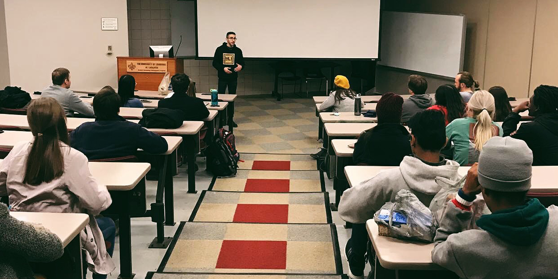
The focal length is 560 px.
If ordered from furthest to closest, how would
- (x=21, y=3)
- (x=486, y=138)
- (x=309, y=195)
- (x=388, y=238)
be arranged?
1. (x=21, y=3)
2. (x=309, y=195)
3. (x=486, y=138)
4. (x=388, y=238)

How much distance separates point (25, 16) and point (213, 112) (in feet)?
15.8

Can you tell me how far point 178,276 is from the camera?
3.55m

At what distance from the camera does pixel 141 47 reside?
1047 centimetres

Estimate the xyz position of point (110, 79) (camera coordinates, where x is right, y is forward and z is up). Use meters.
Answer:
(-2.92, 9.71, 1.04)

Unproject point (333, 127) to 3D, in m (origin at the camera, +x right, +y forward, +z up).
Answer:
(0.50, 5.18, 0.11)

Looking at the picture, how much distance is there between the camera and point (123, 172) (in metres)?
3.38

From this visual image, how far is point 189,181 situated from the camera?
541cm

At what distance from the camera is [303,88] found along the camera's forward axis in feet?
39.2

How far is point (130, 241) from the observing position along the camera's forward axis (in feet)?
11.5

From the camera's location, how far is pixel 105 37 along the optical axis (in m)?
9.48

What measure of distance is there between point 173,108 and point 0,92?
1889mm

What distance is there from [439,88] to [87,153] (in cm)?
288

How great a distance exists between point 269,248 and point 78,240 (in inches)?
68.4

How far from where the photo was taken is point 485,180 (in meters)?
1.84

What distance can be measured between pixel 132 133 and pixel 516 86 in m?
6.25

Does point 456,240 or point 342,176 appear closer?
point 456,240

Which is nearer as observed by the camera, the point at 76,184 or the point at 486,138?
the point at 76,184

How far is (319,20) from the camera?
386 inches

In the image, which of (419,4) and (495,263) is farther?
(419,4)

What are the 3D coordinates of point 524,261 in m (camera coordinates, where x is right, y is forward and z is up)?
(0.79, 1.80, -0.39)

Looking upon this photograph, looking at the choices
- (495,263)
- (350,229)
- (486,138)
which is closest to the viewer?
(495,263)

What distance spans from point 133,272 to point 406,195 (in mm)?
2142
